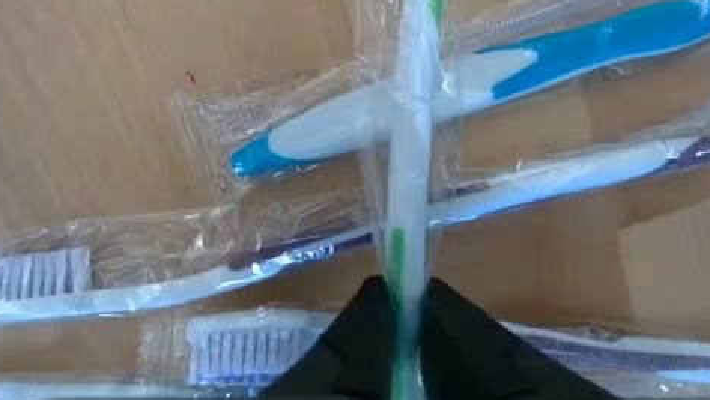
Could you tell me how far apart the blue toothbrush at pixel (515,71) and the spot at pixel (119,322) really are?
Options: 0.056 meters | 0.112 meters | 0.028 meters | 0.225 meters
0.112 meters
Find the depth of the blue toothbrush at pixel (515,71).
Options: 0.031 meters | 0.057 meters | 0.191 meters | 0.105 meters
0.105 meters
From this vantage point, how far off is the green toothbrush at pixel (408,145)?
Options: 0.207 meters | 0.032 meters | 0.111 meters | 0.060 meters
0.111 meters
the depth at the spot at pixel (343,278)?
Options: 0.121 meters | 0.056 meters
0.121 meters
